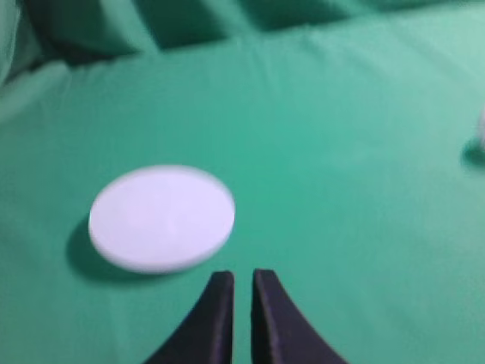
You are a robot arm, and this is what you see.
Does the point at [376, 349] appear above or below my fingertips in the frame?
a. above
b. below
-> b.
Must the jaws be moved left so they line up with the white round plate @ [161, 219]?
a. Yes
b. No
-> a.
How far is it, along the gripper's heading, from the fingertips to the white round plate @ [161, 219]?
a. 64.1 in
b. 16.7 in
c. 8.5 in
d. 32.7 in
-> c.
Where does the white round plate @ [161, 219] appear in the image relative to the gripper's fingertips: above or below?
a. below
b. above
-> b.
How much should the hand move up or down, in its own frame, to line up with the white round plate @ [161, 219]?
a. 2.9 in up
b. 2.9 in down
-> b.
